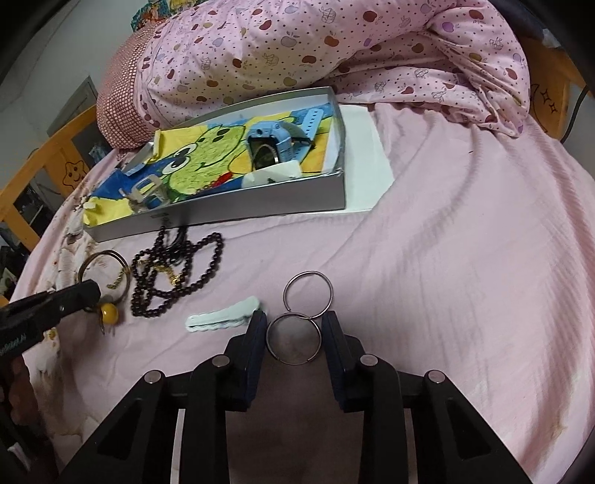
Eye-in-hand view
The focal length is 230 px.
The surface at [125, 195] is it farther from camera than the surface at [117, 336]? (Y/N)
Y
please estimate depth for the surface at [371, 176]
181 millimeters
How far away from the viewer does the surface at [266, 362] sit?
112 millimeters
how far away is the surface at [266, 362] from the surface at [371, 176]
166 millimeters
